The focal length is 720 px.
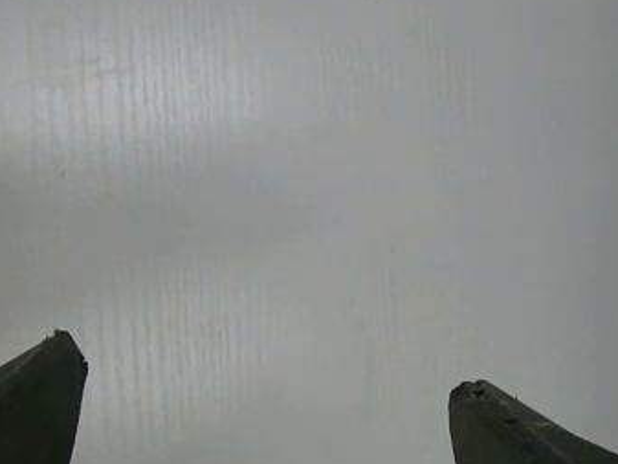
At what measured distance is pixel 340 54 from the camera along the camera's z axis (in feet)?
0.97

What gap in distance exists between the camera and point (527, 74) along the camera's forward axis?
366 millimetres

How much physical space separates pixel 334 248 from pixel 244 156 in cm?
5.7

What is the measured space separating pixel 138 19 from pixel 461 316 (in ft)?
0.66

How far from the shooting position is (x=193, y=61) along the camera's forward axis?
259 millimetres

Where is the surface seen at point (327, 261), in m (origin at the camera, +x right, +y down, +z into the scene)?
(0.008, 0.013, 0.300)

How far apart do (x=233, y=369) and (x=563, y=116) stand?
22.7cm

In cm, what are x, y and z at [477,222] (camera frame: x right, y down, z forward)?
(8.2, -0.4, 35.3)

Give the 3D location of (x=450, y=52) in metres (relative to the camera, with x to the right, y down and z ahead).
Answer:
(0.063, -0.080, 0.333)

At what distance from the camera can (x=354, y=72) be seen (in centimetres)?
30.2

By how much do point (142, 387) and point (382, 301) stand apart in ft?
0.38

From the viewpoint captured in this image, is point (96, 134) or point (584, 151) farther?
point (584, 151)

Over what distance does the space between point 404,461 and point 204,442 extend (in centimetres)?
11.2

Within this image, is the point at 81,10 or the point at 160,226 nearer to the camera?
the point at 81,10

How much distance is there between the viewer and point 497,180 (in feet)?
1.18

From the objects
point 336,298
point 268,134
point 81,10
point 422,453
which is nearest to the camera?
point 81,10

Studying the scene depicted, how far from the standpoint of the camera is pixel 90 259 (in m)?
0.24

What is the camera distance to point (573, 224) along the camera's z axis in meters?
0.40

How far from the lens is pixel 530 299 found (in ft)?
1.25

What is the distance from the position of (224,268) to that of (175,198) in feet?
0.11

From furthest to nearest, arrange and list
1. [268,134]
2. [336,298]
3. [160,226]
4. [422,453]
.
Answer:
1. [422,453]
2. [336,298]
3. [268,134]
4. [160,226]

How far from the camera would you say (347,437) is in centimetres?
31.3
